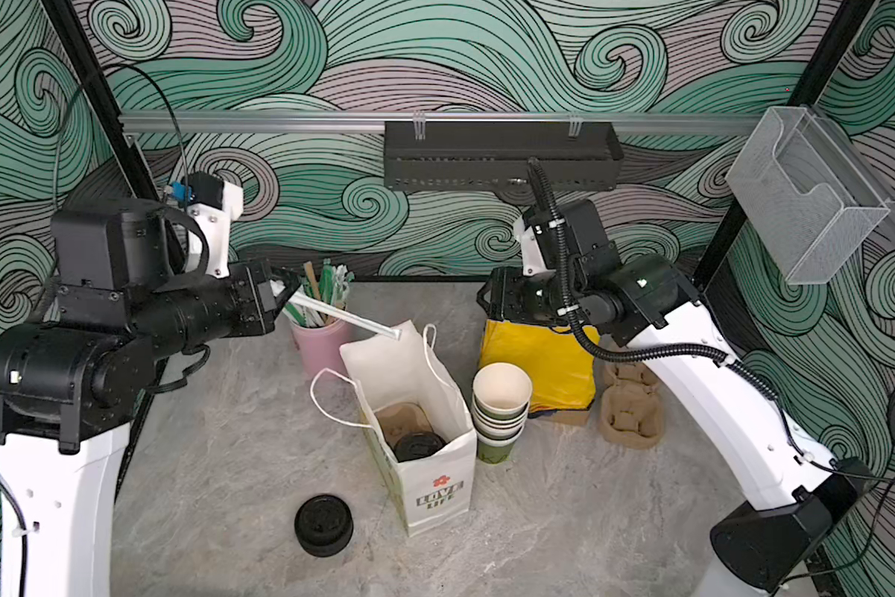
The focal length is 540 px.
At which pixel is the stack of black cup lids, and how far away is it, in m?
(324, 524), 0.834 m
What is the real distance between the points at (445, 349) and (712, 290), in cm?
65.1
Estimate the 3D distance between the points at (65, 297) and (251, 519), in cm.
61.8
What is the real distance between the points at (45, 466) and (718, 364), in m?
0.510
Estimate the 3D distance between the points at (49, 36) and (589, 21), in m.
0.833
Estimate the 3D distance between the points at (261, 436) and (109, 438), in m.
0.641
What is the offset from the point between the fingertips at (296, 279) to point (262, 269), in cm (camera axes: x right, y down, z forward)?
-0.8, -0.1, -9.8
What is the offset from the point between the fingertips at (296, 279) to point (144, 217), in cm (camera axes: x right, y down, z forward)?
-6.4, -2.9, -18.9
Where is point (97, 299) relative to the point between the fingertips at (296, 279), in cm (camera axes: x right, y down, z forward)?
-9.1, 3.0, -19.9
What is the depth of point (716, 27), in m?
0.863
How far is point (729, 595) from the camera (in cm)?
55.8
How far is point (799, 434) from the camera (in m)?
0.452
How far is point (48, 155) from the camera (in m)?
0.828
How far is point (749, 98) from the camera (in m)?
0.955
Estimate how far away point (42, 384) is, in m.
0.331
